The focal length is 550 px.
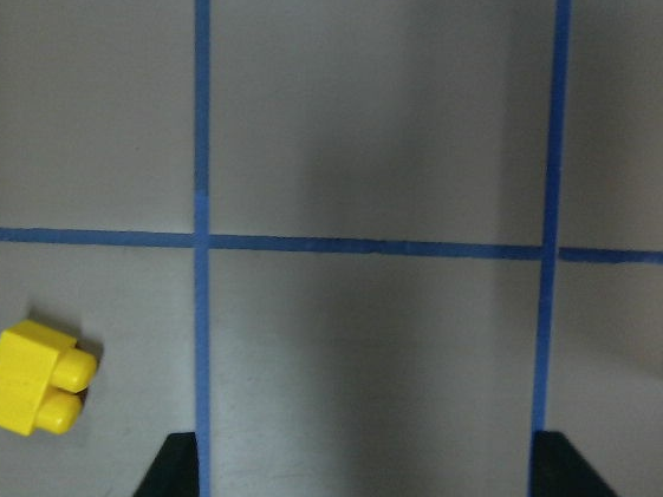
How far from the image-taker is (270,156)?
368mm

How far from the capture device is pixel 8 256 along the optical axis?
367mm

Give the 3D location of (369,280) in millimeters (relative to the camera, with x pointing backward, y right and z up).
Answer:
(-380, 26, -22)

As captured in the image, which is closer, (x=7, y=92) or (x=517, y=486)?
(x=7, y=92)

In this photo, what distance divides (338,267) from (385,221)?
0.045 metres

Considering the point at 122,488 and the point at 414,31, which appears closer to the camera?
the point at 414,31

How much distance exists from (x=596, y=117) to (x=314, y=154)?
0.193m

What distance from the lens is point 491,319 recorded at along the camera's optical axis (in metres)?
0.387

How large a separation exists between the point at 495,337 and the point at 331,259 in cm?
12.9

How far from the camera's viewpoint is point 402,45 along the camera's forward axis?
0.364 meters

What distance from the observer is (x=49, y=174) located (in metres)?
0.363

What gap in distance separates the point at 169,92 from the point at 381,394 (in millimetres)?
253

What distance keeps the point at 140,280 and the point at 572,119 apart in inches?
12.36

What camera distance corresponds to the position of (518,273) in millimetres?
384

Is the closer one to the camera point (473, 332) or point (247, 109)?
point (247, 109)

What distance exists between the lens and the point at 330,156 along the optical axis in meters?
0.370

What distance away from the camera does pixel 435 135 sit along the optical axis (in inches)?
14.61

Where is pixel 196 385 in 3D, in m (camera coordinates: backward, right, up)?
(-0.383, -0.094, -0.096)

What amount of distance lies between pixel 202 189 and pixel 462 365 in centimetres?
21.9

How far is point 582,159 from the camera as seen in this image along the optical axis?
1.235 feet

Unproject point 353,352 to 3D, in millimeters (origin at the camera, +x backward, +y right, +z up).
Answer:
(-385, 16, -73)
